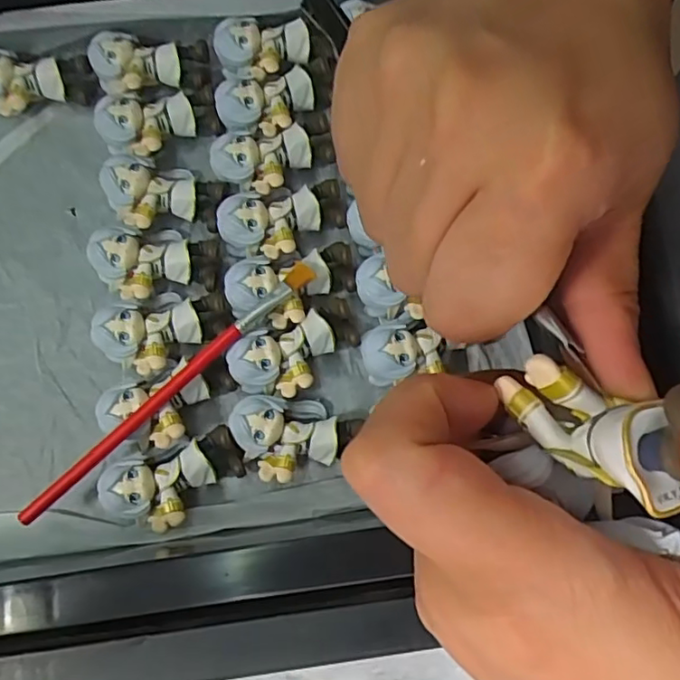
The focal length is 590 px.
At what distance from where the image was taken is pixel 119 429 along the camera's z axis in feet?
0.86

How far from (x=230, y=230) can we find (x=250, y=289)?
3.4 centimetres

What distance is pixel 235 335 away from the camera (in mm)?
271

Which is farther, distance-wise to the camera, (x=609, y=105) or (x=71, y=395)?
(x=71, y=395)

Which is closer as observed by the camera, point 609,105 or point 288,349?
point 609,105

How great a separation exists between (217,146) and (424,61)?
0.20 meters

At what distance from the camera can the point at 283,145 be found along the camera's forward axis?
302 mm

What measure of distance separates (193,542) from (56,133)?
0.760 feet

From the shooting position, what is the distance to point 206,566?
0.25 m

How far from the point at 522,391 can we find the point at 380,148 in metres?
0.06

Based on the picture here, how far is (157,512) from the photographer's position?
260mm

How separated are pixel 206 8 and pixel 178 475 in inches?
9.34

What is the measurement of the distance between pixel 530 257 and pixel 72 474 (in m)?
0.23

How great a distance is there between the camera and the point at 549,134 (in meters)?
0.10

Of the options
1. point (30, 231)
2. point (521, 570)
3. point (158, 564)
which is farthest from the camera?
point (30, 231)

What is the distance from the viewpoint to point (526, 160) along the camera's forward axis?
0.11 m

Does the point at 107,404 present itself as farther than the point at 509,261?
Yes

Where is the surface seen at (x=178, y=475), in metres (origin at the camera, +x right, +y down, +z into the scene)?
(-0.072, 0.060, 0.263)

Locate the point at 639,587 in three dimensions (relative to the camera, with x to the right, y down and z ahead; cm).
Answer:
(5.1, 4.2, 10.0)

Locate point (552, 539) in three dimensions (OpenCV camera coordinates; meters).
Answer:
(0.037, 0.034, 0.102)

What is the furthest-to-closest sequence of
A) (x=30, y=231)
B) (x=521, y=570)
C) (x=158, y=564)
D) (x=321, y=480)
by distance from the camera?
(x=30, y=231), (x=321, y=480), (x=158, y=564), (x=521, y=570)

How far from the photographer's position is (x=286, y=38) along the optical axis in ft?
1.07

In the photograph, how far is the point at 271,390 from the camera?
284 mm
